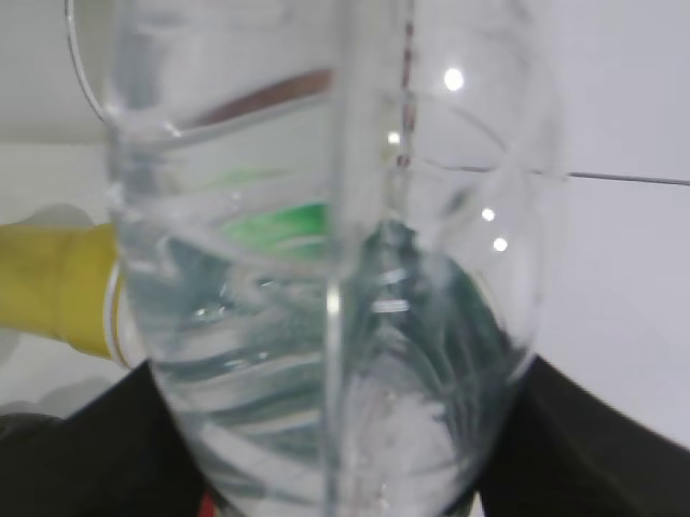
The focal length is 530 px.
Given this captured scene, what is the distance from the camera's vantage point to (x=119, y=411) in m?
0.078

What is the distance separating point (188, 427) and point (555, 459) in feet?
0.178

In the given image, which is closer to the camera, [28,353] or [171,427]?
[171,427]

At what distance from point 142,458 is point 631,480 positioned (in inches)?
2.29

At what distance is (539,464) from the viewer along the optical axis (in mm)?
69

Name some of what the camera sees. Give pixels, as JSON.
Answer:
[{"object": "bottle", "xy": [325, 280]}]

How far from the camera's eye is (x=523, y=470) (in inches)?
2.97

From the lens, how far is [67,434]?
72 mm

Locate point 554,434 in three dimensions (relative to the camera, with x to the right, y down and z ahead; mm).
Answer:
(28, 26, 72)

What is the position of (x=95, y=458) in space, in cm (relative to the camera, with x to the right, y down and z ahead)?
(-3.1, 2.7, 6.6)

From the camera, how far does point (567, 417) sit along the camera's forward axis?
0.251 ft

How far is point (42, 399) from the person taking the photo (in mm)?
297

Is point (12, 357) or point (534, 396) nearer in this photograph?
point (534, 396)

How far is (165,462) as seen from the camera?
7.4 centimetres

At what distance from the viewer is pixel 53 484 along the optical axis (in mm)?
60

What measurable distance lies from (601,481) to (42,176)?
11.51 inches
